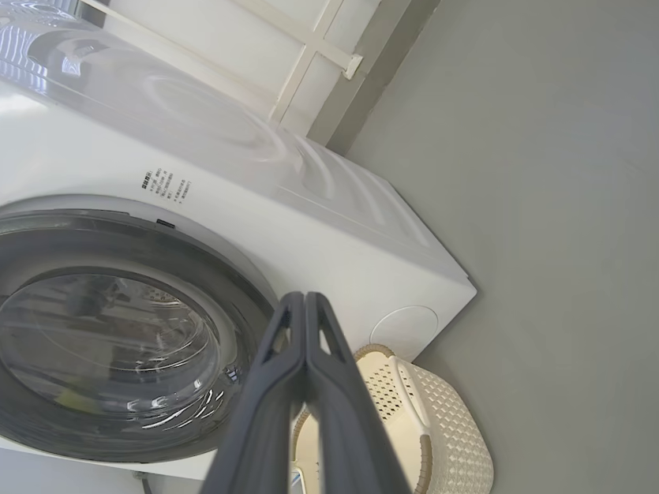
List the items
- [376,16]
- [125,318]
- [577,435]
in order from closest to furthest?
1. [577,435]
2. [125,318]
3. [376,16]

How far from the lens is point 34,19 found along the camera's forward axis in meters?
0.415

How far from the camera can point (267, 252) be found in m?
0.455

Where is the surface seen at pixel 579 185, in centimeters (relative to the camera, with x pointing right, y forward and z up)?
(30.8, 50.6, 7.6)

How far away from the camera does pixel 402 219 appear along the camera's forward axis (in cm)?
61.1

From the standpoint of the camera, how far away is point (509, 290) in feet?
1.779

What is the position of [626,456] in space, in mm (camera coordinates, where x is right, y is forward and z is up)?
(271, 374, -192)

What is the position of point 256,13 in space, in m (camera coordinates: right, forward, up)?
(-0.192, 1.000, 0.621)

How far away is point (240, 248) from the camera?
0.444 meters

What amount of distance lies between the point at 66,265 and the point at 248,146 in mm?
250

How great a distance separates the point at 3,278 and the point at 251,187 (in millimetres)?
285

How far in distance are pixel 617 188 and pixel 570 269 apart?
0.343ft

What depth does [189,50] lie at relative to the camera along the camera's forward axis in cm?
100.6

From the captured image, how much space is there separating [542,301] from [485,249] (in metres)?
0.125

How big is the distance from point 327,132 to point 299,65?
20.2 cm

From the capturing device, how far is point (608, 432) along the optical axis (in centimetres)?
39.2

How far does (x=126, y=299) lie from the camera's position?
48.1 centimetres

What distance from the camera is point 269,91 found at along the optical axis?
1.123 m

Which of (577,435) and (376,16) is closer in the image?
(577,435)

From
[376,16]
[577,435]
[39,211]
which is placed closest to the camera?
[39,211]

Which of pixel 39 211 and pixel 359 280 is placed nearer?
pixel 39 211

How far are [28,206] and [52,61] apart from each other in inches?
6.02
